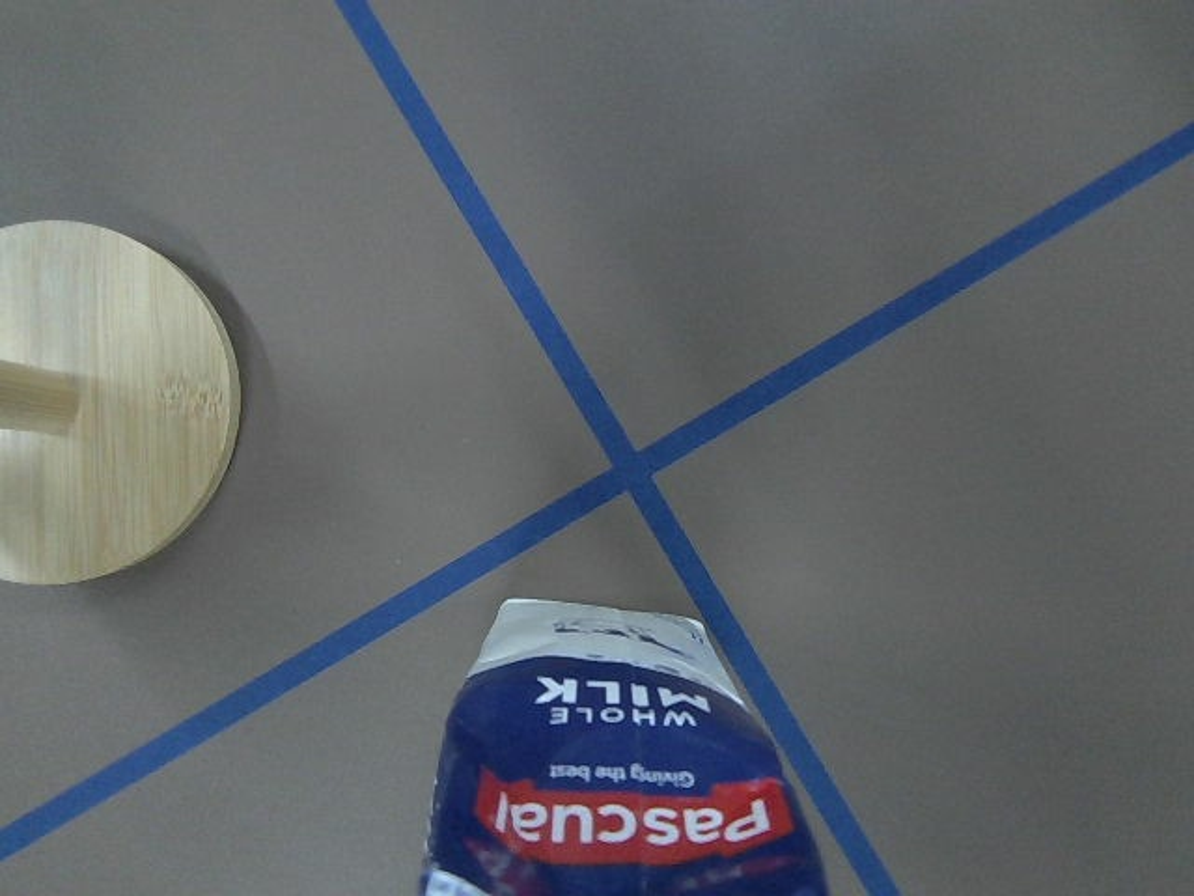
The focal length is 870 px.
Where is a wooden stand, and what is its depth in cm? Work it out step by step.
Location: (118, 363)
Edges: (120, 236), (120, 568)
Apparent span = 568 − 236 = 332 px
Real span ≈ 11.7 cm
Depth = focal length × real span ÷ apparent span = 870 × 11.7 ÷ 332 = 30.7 cm
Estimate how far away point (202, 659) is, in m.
0.315
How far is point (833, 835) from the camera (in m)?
0.319
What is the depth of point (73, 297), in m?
0.305
